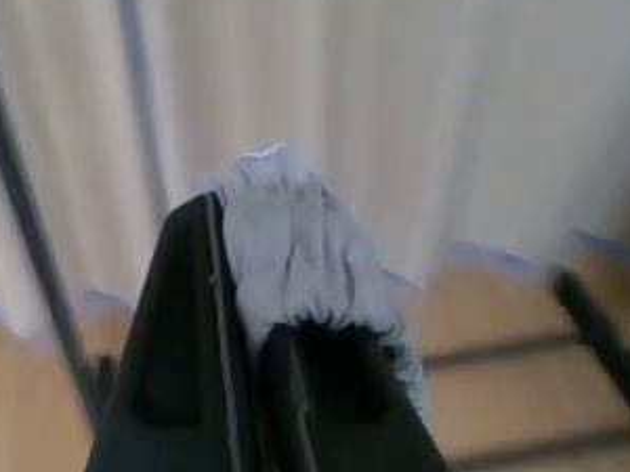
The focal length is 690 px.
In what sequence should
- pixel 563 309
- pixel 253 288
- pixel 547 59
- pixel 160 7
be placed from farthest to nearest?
pixel 563 309
pixel 547 59
pixel 160 7
pixel 253 288

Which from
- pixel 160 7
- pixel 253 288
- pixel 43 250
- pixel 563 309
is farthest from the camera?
pixel 563 309

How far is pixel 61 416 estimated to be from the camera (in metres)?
0.971

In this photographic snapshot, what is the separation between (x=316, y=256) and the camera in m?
0.108

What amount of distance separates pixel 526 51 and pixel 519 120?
4.09 inches

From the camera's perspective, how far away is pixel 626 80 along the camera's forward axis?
3.064ft

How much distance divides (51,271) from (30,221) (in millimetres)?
69

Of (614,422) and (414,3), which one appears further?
(614,422)

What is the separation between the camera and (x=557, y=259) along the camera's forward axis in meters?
1.179

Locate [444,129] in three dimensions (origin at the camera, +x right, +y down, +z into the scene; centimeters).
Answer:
(15.8, -13.7, 92.3)

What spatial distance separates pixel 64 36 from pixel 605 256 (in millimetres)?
923

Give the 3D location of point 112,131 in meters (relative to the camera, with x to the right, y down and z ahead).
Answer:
(-0.253, -0.132, 0.821)

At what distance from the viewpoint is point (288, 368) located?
0.291 ft

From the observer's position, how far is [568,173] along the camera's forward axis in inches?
40.78

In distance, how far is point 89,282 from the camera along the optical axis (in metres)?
1.078

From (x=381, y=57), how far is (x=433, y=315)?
0.443m

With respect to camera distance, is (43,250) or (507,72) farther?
(507,72)

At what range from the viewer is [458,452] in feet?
3.222

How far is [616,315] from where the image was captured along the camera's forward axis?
1147mm

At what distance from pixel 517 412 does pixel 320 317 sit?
997 millimetres

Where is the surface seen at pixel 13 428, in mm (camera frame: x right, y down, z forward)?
(-450, 291, 951)

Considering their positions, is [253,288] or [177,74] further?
[177,74]
